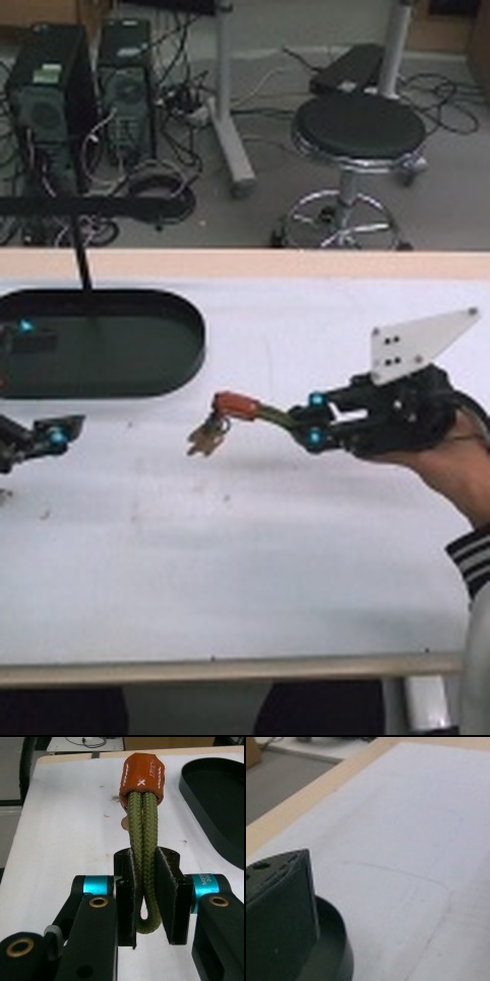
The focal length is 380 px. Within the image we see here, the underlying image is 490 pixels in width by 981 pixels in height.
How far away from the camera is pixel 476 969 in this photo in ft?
0.951

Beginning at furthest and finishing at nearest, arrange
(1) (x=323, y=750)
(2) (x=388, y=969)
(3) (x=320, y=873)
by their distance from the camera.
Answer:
(1) (x=323, y=750), (3) (x=320, y=873), (2) (x=388, y=969)

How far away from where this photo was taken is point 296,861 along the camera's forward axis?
0.285ft

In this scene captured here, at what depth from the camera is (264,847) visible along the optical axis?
47.9cm

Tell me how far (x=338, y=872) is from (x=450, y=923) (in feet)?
0.455

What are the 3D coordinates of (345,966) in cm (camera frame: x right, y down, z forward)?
(-1.4, 7.7, 29.1)

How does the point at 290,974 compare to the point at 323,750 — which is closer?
the point at 290,974

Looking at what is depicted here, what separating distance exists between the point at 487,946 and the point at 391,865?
0.145m

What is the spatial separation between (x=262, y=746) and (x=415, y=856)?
2566 mm

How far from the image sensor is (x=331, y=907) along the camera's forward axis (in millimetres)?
331

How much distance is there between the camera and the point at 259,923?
0.073 meters

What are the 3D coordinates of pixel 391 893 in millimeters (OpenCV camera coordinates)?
(24, 33, 377)

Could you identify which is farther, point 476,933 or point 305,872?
point 476,933

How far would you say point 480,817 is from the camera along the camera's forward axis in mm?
462

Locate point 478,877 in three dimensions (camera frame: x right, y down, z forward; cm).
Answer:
(11.0, 1.9, 37.3)

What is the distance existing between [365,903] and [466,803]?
0.212m

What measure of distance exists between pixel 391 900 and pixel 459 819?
0.157 meters

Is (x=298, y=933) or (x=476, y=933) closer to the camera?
(x=298, y=933)

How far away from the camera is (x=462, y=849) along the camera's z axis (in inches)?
16.32

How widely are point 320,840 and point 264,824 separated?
11.9cm

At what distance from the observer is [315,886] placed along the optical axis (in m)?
0.407

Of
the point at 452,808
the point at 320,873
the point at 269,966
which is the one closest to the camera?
the point at 269,966

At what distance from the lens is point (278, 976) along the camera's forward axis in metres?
0.079
